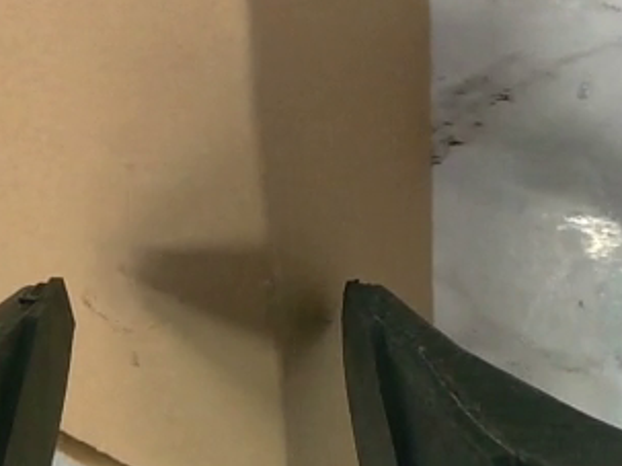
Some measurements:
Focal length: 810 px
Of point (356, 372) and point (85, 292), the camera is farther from point (85, 292).
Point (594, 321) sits 174 millimeters from the camera.
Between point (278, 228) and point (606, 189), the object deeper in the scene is point (606, 189).
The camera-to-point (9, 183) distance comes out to 171 millimeters.
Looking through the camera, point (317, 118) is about 139 millimeters away.
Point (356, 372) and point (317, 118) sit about 43 millimeters from each other.
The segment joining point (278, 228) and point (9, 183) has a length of 72 millimeters.
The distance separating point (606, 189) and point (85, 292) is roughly 107 millimeters.
